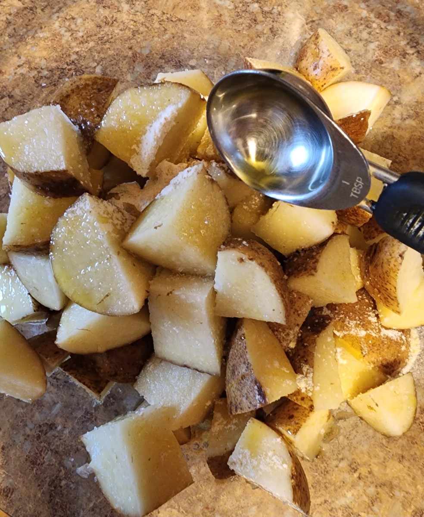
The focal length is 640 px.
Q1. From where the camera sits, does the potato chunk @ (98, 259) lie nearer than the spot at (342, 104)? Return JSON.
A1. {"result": true}

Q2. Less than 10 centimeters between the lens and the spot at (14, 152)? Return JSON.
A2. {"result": false}

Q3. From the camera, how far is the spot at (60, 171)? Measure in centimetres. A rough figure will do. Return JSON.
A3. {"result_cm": 25}

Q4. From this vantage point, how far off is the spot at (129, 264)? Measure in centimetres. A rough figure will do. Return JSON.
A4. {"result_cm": 25}

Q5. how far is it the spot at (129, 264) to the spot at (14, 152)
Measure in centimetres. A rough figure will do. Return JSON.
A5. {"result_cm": 6}

